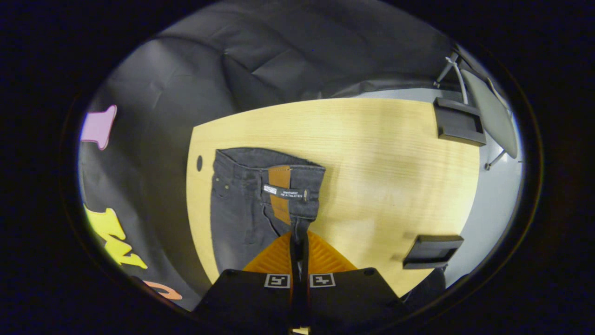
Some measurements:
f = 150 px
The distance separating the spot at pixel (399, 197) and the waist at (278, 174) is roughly 156 millimeters.
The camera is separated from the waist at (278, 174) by 199 millimeters.
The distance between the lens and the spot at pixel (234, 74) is 498 millimeters.
